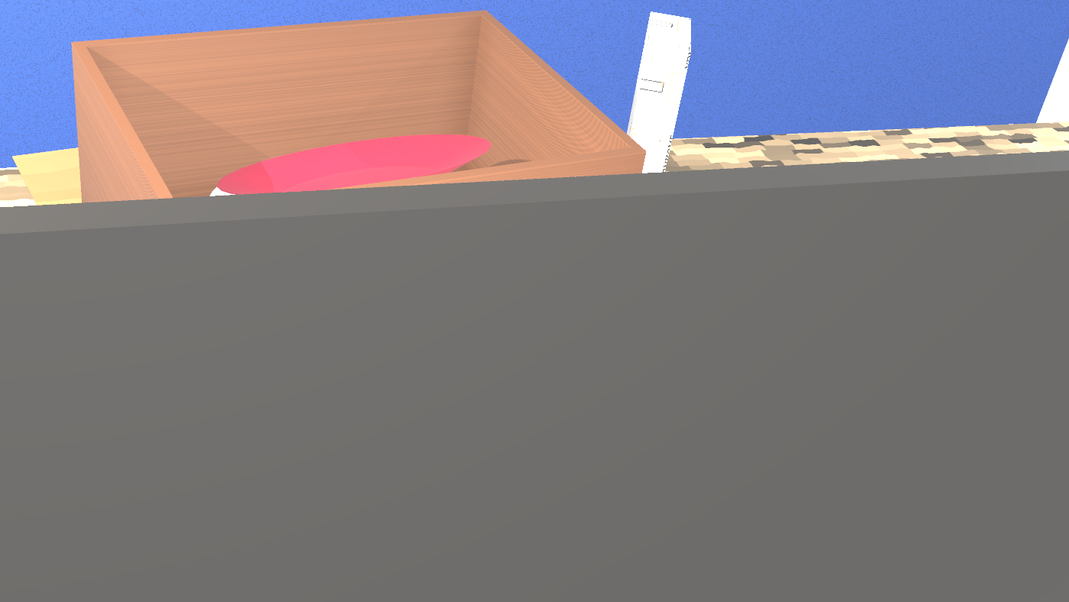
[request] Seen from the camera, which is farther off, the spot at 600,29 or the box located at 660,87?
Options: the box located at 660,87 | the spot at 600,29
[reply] the spot at 600,29
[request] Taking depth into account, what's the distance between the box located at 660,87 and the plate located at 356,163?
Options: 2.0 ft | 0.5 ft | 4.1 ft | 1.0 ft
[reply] 1.0 ft
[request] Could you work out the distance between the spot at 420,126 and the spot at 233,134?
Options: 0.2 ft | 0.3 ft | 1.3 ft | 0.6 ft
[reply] 0.6 ft
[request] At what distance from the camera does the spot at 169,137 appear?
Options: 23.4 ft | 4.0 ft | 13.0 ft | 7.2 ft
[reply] 4.0 ft
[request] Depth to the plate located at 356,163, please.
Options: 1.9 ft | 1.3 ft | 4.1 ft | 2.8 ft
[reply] 4.1 ft
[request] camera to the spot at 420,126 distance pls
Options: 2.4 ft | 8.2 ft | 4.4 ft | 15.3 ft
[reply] 4.4 ft
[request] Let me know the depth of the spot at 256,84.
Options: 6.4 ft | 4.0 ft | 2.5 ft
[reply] 4.0 ft
